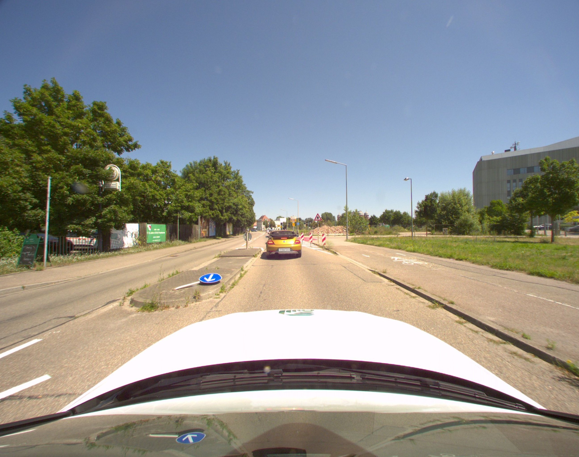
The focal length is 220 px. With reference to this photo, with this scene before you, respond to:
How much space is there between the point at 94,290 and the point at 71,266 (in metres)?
5.18

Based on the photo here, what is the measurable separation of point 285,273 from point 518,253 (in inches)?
427

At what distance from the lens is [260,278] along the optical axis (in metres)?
6.68

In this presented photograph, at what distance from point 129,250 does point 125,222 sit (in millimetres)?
2080

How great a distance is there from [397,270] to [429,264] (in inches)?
68.4

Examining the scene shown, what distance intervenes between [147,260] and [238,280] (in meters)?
8.18

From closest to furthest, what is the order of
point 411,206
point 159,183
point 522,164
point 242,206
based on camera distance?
point 159,183, point 411,206, point 242,206, point 522,164

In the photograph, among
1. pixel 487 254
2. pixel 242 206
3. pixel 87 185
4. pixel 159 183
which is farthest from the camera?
pixel 242 206

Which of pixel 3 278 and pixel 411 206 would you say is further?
pixel 411 206

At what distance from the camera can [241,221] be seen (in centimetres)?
4630

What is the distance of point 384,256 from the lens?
416 inches

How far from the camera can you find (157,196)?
18.8 meters

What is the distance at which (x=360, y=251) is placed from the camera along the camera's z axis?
13.0 meters

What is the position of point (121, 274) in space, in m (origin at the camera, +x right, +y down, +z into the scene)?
(-6.22, 1.70, 7.82)

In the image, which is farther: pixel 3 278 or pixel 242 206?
pixel 242 206

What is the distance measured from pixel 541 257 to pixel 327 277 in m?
8.79

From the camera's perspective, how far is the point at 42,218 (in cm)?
1014

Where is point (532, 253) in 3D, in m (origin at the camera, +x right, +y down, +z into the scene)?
(10.78, 1.17, 9.78)

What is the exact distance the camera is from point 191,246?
19.5 meters

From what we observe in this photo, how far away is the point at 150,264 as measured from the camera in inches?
402

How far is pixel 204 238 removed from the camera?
26.2 metres

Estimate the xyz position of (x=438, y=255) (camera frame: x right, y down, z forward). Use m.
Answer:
(6.76, 1.29, 10.08)

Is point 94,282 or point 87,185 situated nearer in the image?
point 94,282
